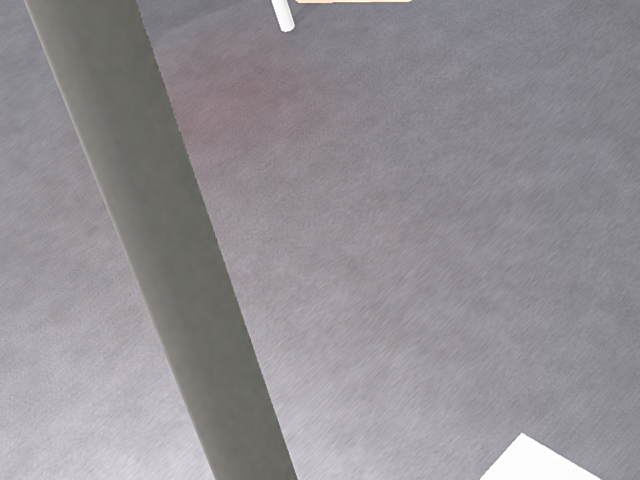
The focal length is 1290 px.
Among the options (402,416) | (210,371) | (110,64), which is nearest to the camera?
(110,64)

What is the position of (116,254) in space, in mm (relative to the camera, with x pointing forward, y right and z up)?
(2268, -358, -25)

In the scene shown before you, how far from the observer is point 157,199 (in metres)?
0.595

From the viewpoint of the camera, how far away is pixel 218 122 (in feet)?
8.065

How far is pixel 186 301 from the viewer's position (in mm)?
633

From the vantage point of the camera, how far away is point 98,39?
0.542 meters

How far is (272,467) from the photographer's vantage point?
72.0cm

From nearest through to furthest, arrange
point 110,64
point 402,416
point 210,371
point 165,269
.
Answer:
point 110,64
point 165,269
point 210,371
point 402,416

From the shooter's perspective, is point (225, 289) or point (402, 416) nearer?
point (225, 289)

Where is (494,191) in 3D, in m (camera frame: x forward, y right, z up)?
(2.145, 0.290, 0.081)

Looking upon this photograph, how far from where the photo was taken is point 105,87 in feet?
1.821

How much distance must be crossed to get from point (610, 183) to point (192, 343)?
1.545m

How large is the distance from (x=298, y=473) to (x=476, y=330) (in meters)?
0.348

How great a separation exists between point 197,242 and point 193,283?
0.022m

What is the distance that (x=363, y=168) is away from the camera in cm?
226.5

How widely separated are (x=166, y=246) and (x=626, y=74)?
1.790 m

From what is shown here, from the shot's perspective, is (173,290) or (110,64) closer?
(110,64)

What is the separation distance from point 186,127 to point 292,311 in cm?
56.2

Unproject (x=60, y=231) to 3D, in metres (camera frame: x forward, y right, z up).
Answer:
(2.349, -0.473, 0.015)

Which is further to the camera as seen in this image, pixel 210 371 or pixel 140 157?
pixel 210 371

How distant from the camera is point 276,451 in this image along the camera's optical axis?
2.355ft

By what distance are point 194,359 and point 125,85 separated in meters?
0.163

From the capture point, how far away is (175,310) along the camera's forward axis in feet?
2.089
